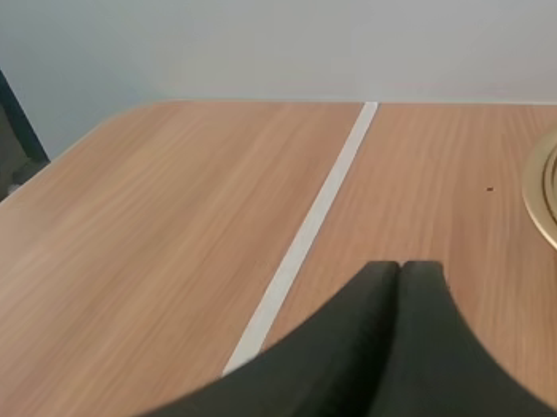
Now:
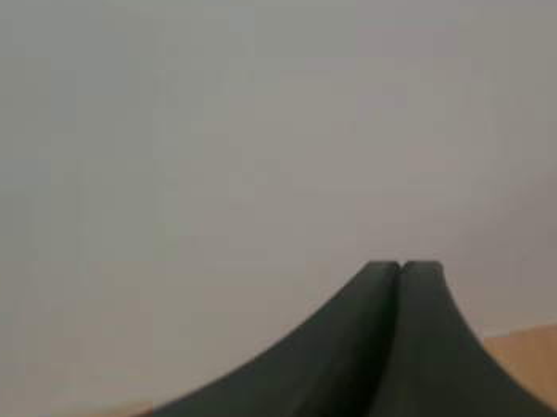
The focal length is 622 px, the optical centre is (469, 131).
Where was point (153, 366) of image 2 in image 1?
[308, 43]
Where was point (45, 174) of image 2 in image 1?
out of view
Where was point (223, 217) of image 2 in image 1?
out of view
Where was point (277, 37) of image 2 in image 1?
out of view
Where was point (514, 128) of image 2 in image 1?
out of view
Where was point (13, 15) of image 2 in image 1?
out of view
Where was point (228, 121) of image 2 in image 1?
out of view
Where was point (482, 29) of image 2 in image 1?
out of view
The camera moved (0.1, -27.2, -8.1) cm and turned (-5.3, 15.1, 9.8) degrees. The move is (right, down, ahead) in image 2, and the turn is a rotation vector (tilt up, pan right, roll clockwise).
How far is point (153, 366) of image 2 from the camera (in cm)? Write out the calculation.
In image 1: (308, 43)
Lens distortion: small
Corrected for the turn = (308, 43) rotated by (5.3, -15.1, -9.8) degrees = (91, 17)
Parallax in y = 17 − 366 = -349 px
Pixels from centre = 17 − 131 = -114 px
Depth = (focal length × move down − pixels from centre × move ahead) ÷ parallax = (622 × (-27.2) − (-114) × (-8.1)) ÷ (-349) = (-16918.4 − 923.4) ÷ (-349) = -17841.8 ÷ (-349) = 51.1 cm
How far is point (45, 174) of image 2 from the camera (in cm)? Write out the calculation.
In image 1: out of view, so can't triangulate
Estimated depth ≈ 37.2 cm
